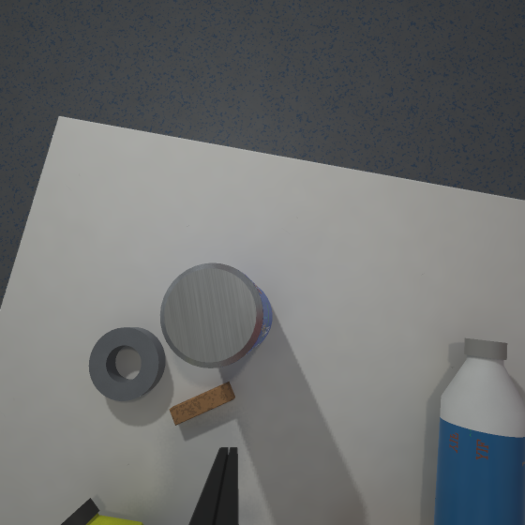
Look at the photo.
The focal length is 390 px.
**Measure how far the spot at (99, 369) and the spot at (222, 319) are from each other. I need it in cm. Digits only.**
17

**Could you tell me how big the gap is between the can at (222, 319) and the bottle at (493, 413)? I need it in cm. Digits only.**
15

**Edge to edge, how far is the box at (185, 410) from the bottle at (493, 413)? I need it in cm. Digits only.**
17

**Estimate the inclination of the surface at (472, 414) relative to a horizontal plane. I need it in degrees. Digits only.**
38

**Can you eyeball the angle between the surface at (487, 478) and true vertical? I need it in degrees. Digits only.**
75

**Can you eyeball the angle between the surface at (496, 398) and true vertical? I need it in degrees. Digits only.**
61

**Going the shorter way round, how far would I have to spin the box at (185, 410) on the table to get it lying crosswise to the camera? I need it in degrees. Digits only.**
24

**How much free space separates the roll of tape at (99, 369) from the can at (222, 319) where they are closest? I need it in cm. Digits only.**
4

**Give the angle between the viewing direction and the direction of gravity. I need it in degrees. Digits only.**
9

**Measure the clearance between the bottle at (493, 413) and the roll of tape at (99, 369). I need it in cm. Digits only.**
24

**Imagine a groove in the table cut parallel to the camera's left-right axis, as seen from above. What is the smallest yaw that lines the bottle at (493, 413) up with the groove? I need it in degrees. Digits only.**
83

